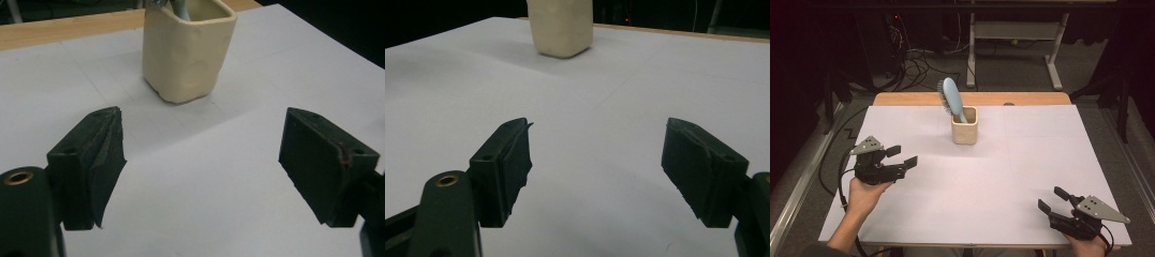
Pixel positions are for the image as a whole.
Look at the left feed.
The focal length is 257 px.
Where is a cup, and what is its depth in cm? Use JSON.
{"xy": [187, 50], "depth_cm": 25.9}
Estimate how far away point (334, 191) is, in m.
0.078
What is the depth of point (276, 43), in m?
0.494
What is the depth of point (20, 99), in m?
0.282
